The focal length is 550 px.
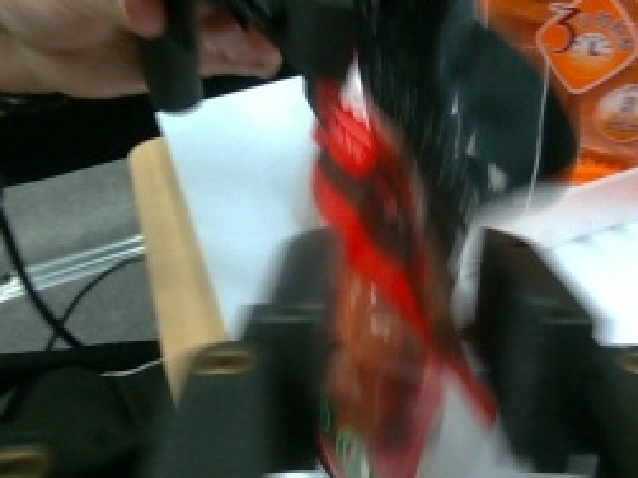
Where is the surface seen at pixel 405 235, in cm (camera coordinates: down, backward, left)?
(-0.1, -11.8, -1.9)

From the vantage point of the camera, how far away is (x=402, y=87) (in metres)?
0.117

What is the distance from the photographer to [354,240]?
12.0 cm

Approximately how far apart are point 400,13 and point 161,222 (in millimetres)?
348

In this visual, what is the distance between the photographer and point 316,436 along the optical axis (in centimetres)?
8.3

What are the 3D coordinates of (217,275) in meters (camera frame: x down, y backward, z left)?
(0.024, -0.359, 0.065)

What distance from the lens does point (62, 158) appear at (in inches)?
58.33

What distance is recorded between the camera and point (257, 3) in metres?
0.143

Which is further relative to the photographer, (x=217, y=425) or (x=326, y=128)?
(x=326, y=128)

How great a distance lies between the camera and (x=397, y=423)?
4.72 inches

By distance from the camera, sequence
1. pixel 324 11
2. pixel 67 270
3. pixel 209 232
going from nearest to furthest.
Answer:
pixel 324 11
pixel 209 232
pixel 67 270

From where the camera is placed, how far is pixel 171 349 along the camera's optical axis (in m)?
0.335

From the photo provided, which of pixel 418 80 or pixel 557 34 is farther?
pixel 557 34

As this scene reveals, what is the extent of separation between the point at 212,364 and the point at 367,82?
0.265ft

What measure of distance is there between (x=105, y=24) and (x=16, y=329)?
128.4cm

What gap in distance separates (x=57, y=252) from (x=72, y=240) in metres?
0.054

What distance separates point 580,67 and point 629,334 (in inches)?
6.77

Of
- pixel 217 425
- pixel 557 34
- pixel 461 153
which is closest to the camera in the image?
pixel 217 425

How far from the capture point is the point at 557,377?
78 millimetres

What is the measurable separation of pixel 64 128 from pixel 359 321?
1.491 meters

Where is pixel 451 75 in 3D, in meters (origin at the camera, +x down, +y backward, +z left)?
(-0.032, -0.108, -0.026)

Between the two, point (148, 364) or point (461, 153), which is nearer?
point (461, 153)

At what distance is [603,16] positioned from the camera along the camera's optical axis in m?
0.329
